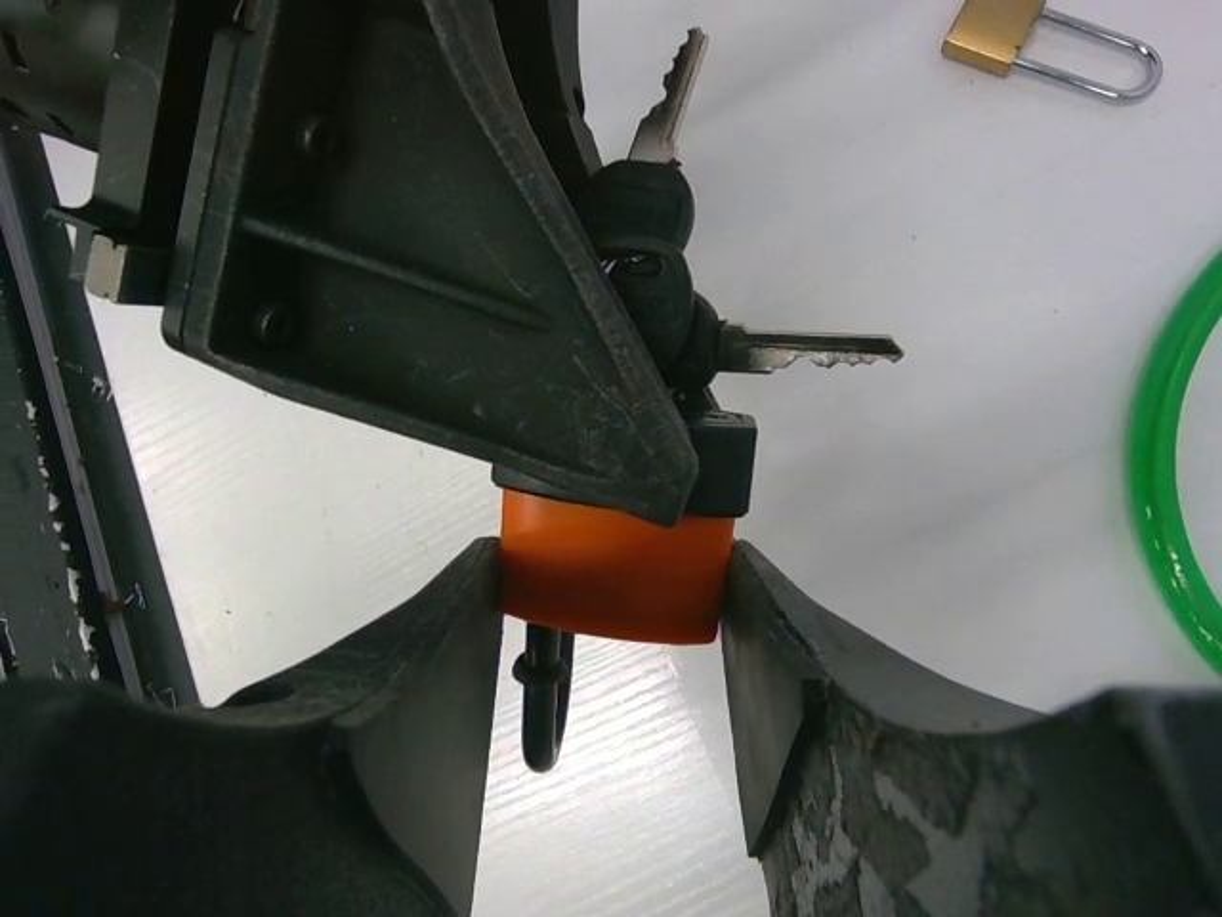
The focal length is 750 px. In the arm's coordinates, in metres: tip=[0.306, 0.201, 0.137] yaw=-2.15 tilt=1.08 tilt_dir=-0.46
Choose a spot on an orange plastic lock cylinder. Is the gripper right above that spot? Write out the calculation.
Orange plastic lock cylinder: at (592, 572)
Going straight down, the gripper lands at: (614, 560)
Offset right in the image: about 0.001 m
Offset up in the image: about -0.003 m
Image right, in the arm's axes = (cos(yaw), sin(yaw)) = (cos(-2.15), sin(-2.15)) = (-0.547, -0.837)
Image up, in the arm's axes = (-sin(yaw), cos(yaw)) = (0.837, -0.547)
Move = offset right * image right + offset up * image up = 0.001 * (-0.547, -0.837) + (-0.003) * (0.837, -0.547) = (-0.003, 0.001) m
Target = tip + move = (0.306, 0.201) + (-0.003, 0.001) = (0.303, 0.202) m
Length of the move = sqrt((-0.003)^2 + 0.001^2) = 0.003 m
Lined up (within 0.02 m)? 0.003 < 0.02, so yes
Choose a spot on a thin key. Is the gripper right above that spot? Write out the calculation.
Thin key: at (745, 352)
Going straight down, the gripper lands at: (614, 560)
Offset right in the image: about 0.028 m
Offset up in the image: about 0.035 m
Image right, in the arm's axes = (cos(yaw), sin(yaw)) = (cos(-2.15), sin(-2.15)) = (-0.547, -0.837)
Image up, in the arm's axes = (-sin(yaw), cos(yaw)) = (0.837, -0.547)
Move = offset right * image right + offset up * image up = 0.028 * (-0.547, -0.837) + 0.035 * (0.837, -0.547) = (0.014, -0.043) m
Target = tip + move = (0.306, 0.201) + (0.014, -0.043) = (0.320, 0.158) m
Length of the move = sqrt(0.014^2 + (-0.043)^2) = 0.045 m
Lined up (within 0.02 m)? 0.045 >= 0.02, so no
